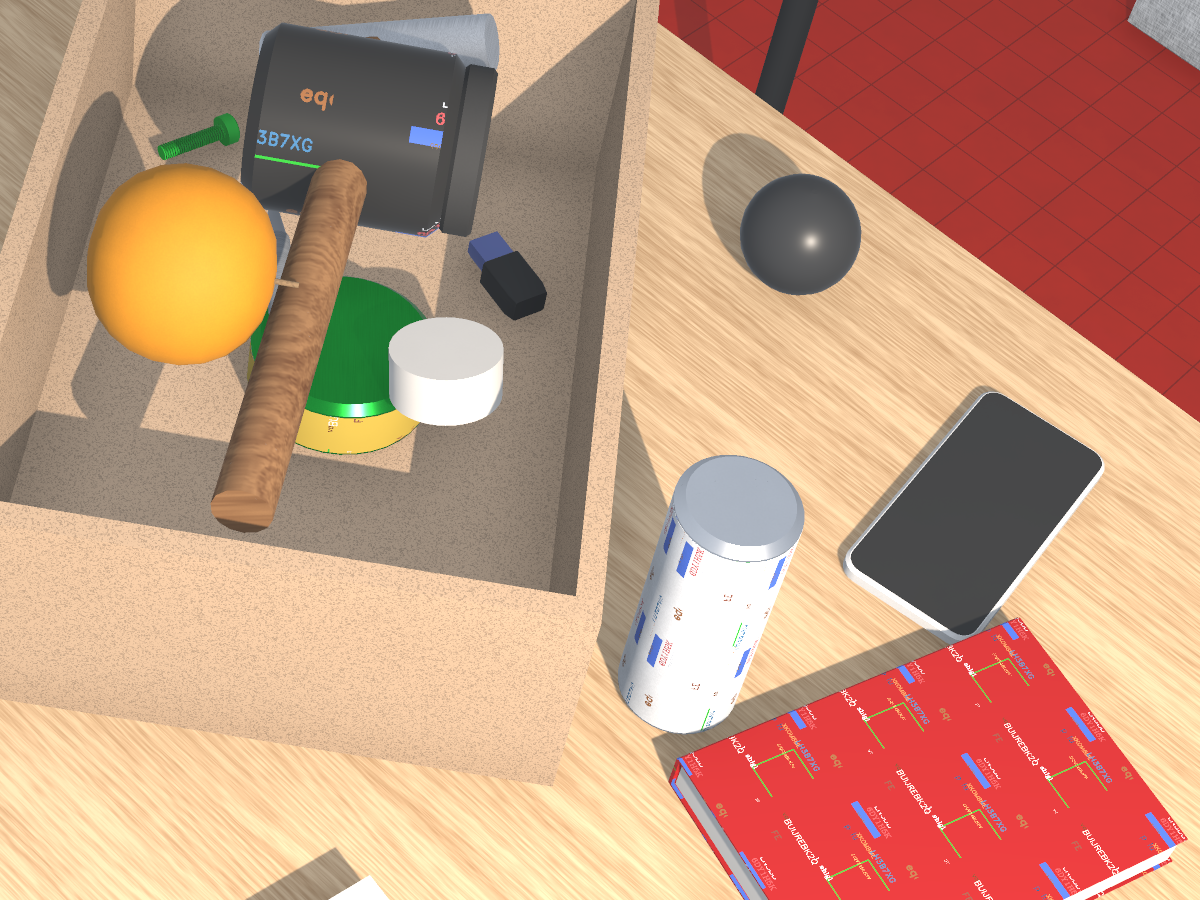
The distance between the lens and the ball at [800, 234] is 47.1 in.
Seen from the camera, the hammer at [315, 294] lies at a depth of 40.8 in.
Of the spot at [1175, 176] and the spot at [597, 397], the camera is closer to the spot at [597, 397].
From the viewpoint of this photo, the jar at [370, 125] is 42.9 in away.
